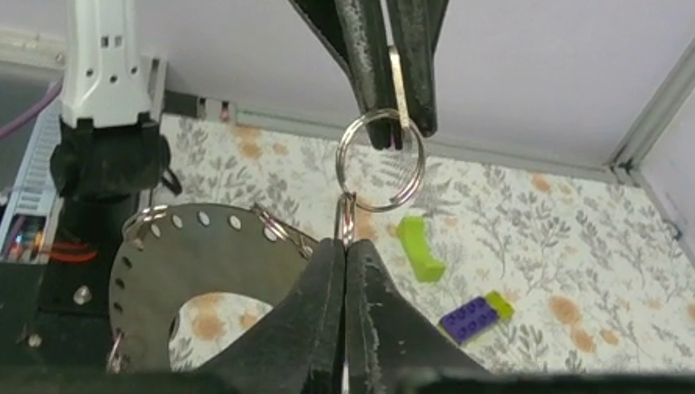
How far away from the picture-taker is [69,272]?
600 millimetres

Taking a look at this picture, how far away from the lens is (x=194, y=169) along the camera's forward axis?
0.755 meters

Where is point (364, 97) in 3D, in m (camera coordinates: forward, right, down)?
(0.159, 0.004, -0.023)

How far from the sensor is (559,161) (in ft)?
3.426

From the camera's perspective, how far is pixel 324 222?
29.73 inches

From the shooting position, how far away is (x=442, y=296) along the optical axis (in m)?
0.728

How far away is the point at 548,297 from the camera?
2.545 ft

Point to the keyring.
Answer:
(347, 213)

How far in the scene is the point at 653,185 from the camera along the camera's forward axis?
1040mm

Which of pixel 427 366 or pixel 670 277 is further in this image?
pixel 670 277

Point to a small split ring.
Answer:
[341, 160]

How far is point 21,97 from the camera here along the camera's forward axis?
29.73 inches

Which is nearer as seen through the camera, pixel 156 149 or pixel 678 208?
pixel 156 149

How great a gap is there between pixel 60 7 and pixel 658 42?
0.805 meters

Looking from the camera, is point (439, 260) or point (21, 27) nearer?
point (439, 260)

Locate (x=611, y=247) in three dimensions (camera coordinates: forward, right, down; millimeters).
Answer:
(882, 345, 66)

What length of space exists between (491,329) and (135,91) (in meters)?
0.428

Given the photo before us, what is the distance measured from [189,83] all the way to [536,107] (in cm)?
50.6

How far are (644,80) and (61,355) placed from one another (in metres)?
0.862
